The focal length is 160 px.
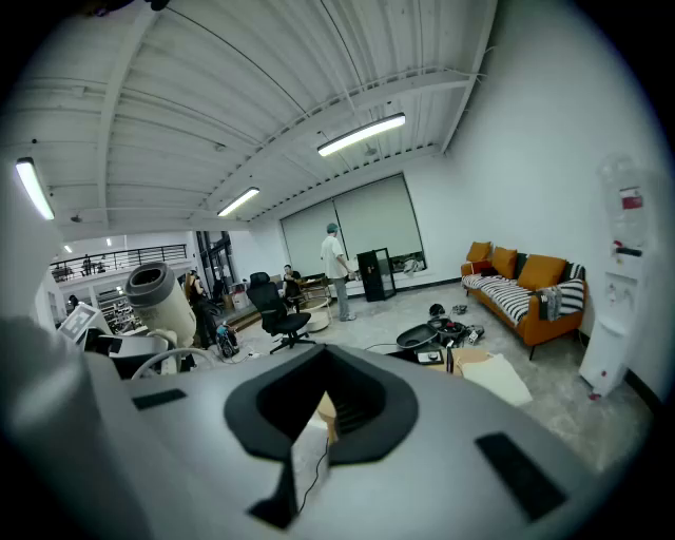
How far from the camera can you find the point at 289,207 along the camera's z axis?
4.148 meters

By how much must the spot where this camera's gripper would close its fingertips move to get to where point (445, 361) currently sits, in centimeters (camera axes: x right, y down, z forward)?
(62.0, 43.3, 55.1)

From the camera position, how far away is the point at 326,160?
8.774ft

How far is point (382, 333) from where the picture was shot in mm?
1948

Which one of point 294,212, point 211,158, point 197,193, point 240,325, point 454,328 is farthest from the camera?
point 294,212

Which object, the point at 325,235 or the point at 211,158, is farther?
the point at 325,235

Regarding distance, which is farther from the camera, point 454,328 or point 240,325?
point 240,325

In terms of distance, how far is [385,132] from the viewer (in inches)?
81.63

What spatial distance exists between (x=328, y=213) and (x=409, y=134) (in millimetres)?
2515

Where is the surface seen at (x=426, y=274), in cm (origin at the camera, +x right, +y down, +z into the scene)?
(211.5, 12.3, 313.1)

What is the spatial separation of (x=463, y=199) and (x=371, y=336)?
3291 mm

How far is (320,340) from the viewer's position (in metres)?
2.209

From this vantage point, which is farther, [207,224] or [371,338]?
[207,224]

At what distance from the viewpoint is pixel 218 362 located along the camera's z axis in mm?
1958

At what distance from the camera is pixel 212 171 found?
192.0 centimetres

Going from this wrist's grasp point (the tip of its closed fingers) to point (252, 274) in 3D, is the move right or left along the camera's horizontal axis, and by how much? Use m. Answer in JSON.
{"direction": "left", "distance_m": 1.072}

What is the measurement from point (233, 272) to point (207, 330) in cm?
322.8

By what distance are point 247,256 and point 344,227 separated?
11.340ft

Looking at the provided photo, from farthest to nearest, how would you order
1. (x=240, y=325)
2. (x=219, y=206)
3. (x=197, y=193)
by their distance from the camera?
(x=240, y=325), (x=219, y=206), (x=197, y=193)

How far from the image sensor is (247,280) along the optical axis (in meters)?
5.217

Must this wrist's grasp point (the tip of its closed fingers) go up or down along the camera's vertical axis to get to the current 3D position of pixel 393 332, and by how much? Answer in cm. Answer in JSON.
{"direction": "down", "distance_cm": 76.6}

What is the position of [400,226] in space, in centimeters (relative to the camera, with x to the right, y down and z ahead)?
(159.4, -96.2, 332.2)

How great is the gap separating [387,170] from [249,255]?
15.637 feet

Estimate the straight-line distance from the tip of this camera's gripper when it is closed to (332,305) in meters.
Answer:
3.698

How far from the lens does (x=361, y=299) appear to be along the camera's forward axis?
3648 millimetres

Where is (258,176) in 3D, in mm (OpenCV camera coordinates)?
(-1283, -1695, 2537)

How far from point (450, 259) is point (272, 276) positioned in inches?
184.75
